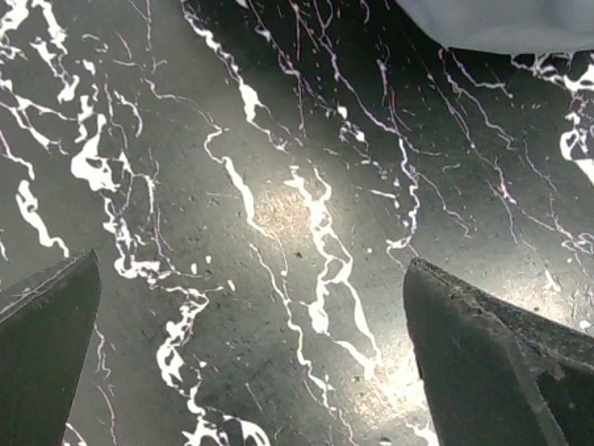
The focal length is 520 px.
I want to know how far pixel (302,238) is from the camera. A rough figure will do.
36 centimetres.

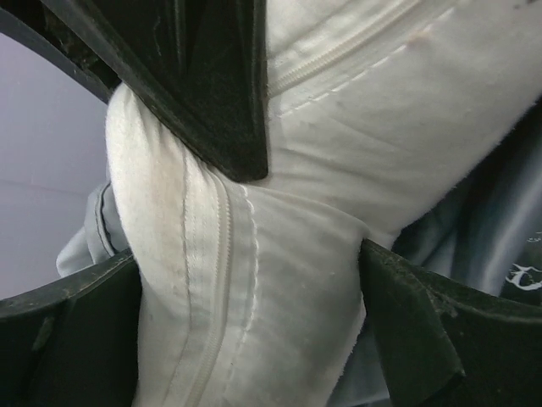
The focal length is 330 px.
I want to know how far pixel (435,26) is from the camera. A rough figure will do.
9 centimetres.

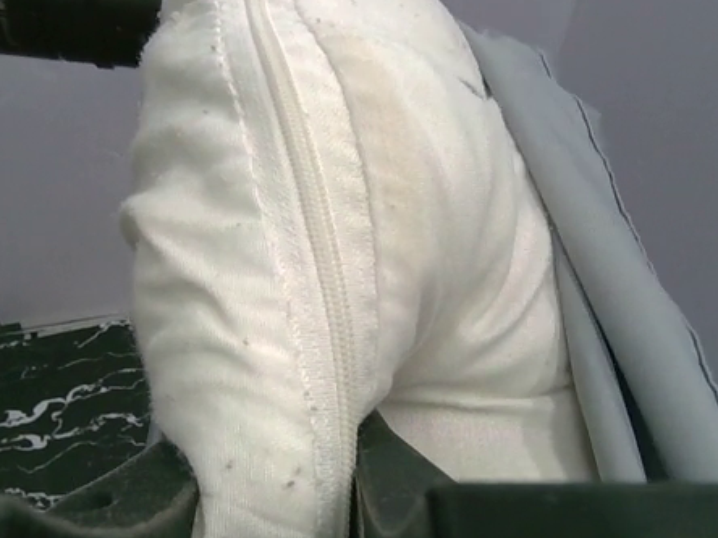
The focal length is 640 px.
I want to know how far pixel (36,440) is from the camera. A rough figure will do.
66 centimetres.

